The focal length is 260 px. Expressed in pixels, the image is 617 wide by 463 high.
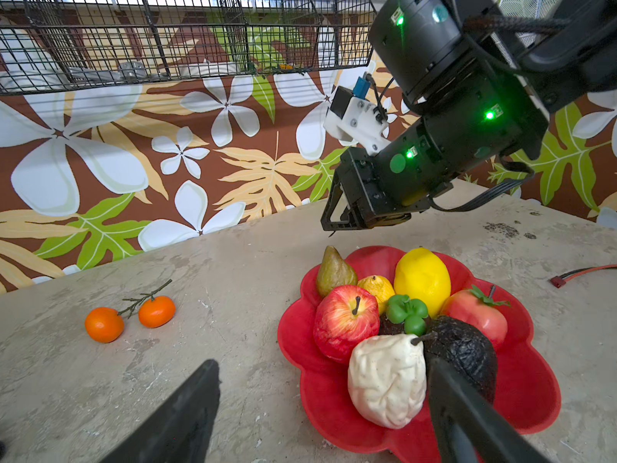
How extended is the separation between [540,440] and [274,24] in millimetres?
670

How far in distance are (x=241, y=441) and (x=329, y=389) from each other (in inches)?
3.54

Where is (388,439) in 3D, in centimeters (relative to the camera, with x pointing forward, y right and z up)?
(18.8, 5.9, -14.3)

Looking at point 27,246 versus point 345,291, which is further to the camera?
point 27,246

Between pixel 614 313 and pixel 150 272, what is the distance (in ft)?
2.232

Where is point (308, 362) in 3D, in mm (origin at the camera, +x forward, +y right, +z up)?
(253, 1, -119)

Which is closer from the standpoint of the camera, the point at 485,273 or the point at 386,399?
the point at 386,399

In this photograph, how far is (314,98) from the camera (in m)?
0.602

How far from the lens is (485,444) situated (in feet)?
0.202

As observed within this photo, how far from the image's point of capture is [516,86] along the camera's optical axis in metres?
0.149

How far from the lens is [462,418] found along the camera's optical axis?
2.81 inches

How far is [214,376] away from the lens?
9.3cm

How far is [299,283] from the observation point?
409 millimetres

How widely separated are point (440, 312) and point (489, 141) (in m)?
0.182

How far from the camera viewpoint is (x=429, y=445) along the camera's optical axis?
195 mm

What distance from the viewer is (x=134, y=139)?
0.498 metres

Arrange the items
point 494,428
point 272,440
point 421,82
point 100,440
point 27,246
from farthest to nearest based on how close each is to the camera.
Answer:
1. point 27,246
2. point 100,440
3. point 272,440
4. point 421,82
5. point 494,428

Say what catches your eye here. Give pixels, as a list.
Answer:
- red cable (604, 267)
